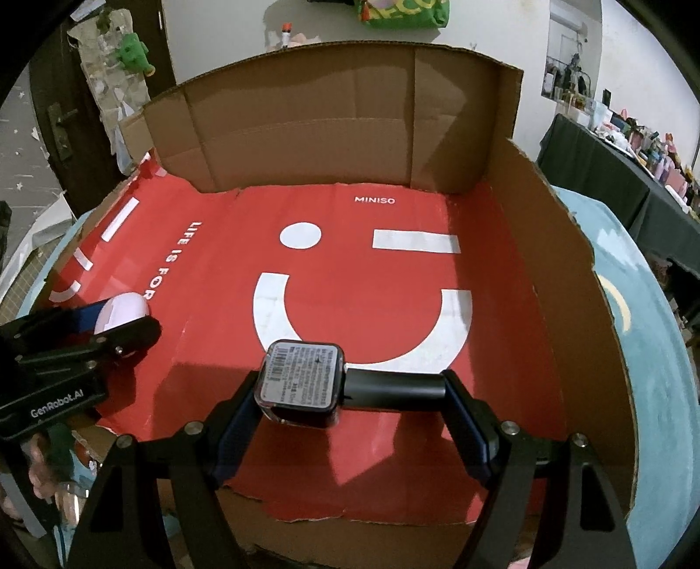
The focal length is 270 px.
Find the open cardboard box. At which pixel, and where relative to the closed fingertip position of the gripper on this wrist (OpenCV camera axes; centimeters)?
[328,123], offset (-2.0, -19.1, 6.2)

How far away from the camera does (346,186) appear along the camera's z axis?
236 mm

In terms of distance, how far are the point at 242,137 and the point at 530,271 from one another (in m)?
0.261

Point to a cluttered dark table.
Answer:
[612,162]

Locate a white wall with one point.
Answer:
(219, 40)

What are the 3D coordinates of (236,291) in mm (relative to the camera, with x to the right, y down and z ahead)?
(-77, -8, 169)

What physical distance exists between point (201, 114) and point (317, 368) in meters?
0.260

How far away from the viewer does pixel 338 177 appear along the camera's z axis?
0.769 feet

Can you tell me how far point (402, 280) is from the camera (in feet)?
0.563

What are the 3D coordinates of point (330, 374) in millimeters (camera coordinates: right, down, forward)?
(-8, 27, 102)

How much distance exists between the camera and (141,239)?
7.88 inches

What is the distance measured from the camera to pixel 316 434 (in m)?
0.117

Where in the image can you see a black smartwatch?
(302,379)

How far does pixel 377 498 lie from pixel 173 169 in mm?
352

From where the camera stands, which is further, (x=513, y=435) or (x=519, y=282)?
(x=519, y=282)

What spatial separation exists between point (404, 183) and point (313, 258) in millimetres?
119

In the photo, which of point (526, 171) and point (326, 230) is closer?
point (526, 171)

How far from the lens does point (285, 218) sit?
21.5 centimetres

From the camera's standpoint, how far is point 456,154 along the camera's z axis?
19.3 cm

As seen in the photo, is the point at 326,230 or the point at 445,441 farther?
the point at 326,230

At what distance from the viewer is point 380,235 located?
198 millimetres
